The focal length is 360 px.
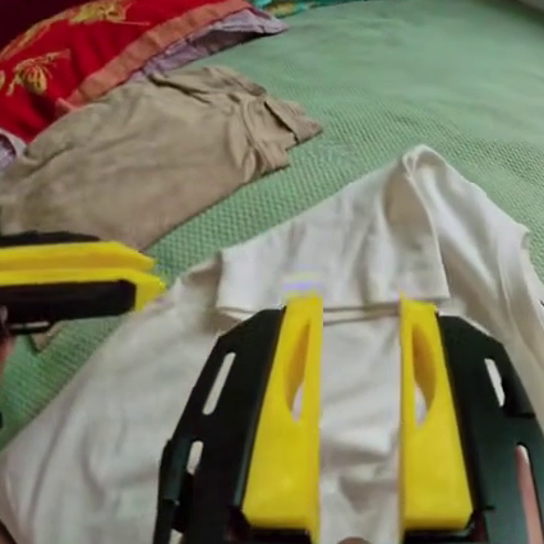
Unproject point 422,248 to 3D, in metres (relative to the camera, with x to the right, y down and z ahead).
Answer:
(0.130, -0.023, 0.296)

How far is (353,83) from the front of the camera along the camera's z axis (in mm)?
500

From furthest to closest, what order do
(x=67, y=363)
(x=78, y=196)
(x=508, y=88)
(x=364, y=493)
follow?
(x=508, y=88)
(x=78, y=196)
(x=67, y=363)
(x=364, y=493)

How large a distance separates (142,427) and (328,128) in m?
0.376

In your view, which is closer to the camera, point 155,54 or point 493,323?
point 493,323

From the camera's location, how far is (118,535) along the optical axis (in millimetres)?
222

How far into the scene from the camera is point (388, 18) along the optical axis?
2.279ft

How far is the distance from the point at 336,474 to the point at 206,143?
347 millimetres

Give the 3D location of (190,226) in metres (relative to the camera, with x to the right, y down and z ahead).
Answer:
(-0.081, -0.045, 0.359)

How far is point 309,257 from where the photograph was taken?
31.1cm

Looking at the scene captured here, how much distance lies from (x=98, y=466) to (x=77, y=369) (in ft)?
0.299

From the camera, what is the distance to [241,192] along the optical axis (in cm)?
37.4

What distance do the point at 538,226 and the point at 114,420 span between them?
441mm

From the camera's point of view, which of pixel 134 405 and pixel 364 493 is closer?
pixel 364 493

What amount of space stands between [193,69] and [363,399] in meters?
0.505

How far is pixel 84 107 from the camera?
46.7cm

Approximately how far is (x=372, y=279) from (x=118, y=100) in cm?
42.8

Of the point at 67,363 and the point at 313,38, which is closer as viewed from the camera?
the point at 67,363

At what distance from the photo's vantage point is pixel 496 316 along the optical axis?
0.813 feet

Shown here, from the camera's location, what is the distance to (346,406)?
0.236m

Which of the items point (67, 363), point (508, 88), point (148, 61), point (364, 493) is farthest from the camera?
point (148, 61)

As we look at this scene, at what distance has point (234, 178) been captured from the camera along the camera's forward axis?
37.2cm

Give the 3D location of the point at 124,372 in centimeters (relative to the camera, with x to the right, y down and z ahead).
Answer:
(-12.9, 8.1, 29.4)
